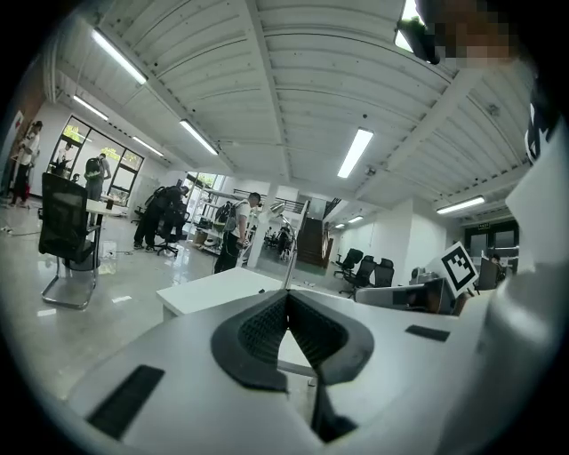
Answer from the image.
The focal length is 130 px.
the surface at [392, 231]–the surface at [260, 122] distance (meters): 4.02
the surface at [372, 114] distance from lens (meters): 1.27
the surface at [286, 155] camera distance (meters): 2.73
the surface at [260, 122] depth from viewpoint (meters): 2.00
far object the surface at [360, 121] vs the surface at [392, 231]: surface at [392, 231]
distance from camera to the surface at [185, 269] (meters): 2.00
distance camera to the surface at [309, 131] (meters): 1.97
